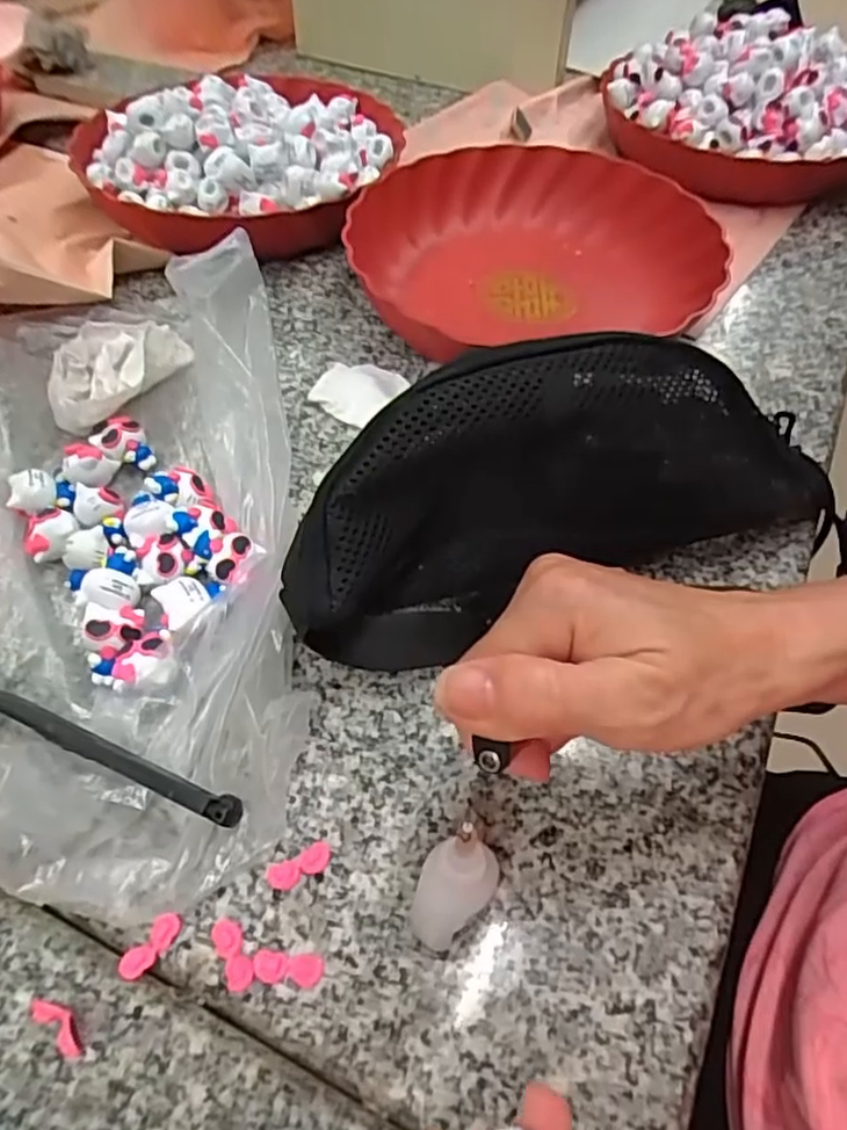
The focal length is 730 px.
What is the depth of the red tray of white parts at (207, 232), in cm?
56.8
